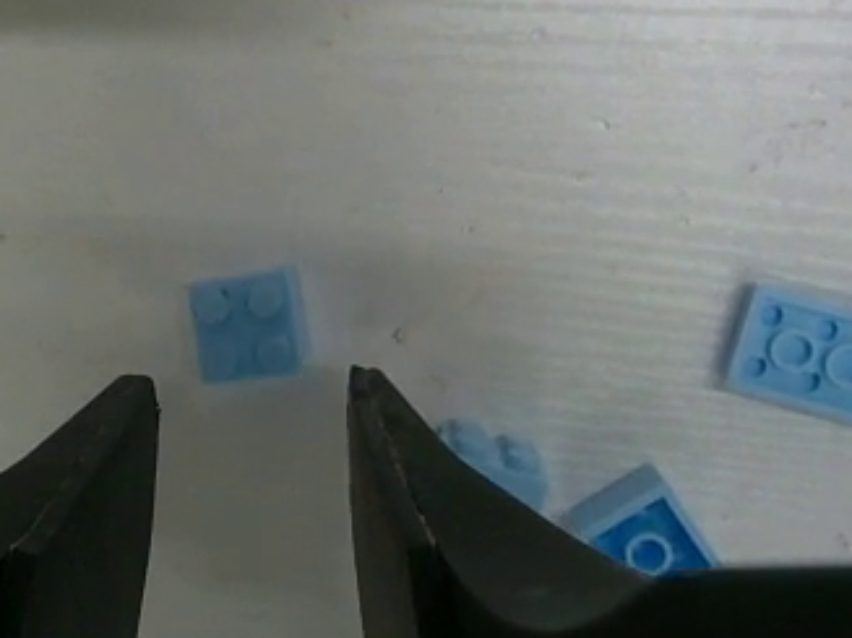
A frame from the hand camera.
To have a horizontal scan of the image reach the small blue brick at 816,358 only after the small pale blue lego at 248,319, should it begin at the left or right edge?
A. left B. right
A
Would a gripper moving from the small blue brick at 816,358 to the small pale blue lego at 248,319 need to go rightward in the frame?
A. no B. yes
A
